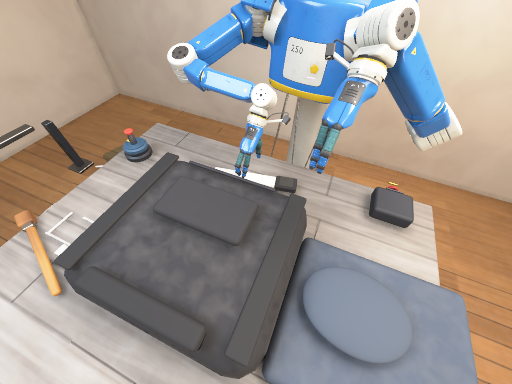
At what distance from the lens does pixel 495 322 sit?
126.5 centimetres

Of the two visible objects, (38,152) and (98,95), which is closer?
(38,152)

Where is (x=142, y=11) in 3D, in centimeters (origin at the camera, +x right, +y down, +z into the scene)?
(-98.1, -156.0, 191.7)

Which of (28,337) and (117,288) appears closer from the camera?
(117,288)

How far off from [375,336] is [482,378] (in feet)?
4.017

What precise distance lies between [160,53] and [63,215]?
199.1cm

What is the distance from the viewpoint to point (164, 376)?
1.660ft

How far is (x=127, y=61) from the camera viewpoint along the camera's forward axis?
2374 mm

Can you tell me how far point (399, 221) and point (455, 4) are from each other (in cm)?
133.7

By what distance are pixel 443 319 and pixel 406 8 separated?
0.680 metres

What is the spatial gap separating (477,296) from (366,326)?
4.704ft

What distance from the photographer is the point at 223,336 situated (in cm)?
43.5

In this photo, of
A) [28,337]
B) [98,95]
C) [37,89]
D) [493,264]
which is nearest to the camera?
[28,337]

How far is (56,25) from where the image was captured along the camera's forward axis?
79.55 inches

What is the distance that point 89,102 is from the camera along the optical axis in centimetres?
249.7

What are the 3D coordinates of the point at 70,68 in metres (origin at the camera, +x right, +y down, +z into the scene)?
(-1.862, -1.240, 2.226)

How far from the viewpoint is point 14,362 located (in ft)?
1.688

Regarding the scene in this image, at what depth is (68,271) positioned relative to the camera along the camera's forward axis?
20.60 inches

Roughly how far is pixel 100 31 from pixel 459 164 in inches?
138.58

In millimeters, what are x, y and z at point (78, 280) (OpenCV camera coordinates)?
(-370, 185, 463)

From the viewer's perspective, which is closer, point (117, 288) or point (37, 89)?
point (117, 288)

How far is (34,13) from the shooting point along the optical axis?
1.865 metres

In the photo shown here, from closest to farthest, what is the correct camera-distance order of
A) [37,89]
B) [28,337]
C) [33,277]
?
[28,337] → [33,277] → [37,89]
